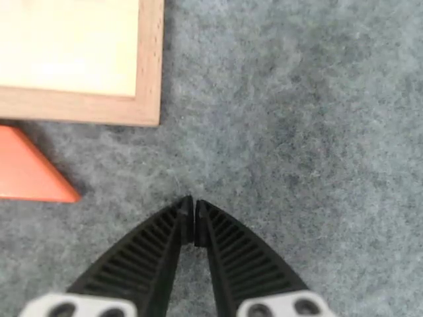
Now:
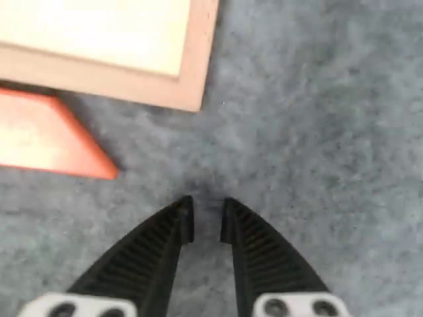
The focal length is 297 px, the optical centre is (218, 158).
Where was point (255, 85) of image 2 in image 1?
[209, 99]
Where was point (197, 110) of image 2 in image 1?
[157, 125]
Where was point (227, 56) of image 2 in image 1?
[180, 75]
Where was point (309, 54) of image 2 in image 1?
[254, 68]
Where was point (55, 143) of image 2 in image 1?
[19, 168]
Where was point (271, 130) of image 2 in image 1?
[230, 138]
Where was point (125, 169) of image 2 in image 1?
[92, 189]
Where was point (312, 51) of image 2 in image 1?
[255, 65]
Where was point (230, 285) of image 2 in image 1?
[210, 296]
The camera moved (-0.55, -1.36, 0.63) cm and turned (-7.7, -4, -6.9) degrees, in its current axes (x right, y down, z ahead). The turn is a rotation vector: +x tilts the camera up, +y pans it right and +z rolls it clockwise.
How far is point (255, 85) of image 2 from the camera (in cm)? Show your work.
Match in image 1: (209, 99)
Lens distortion: small
Corrected for the turn = (209, 99) rotated by (7.7, 4, 6.9) degrees = (240, 57)
Shift in y = 57 - 85 = -28 px
Pixels from centre = 57 - 158 = -101 px
Depth = (focal length * move down - pixels from centre * move ahead) / shift = (297 * (-1.36) - (-101) * 0.63) / (-28) = (-403.92 - (-63.63)) / (-28) = -340.29 / (-28) = 12.2 cm
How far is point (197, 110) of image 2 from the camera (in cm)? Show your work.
Match in image 1: (157, 125)
Lens distortion: small
Corrected for the turn = (157, 125) rotated by (7.7, 4, 6.9) degrees = (184, 78)
Shift in y = 78 - 110 = -32 px
Pixels from centre = 78 - 158 = -80 px
Depth = (focal length * move down - pixels from centre * move ahead) / shift = (297 * (-1.36) - (-80) * 0.63) / (-32) = (-403.92 - (-50.4)) / (-32) = -353.52 / (-32) = 11.0 cm
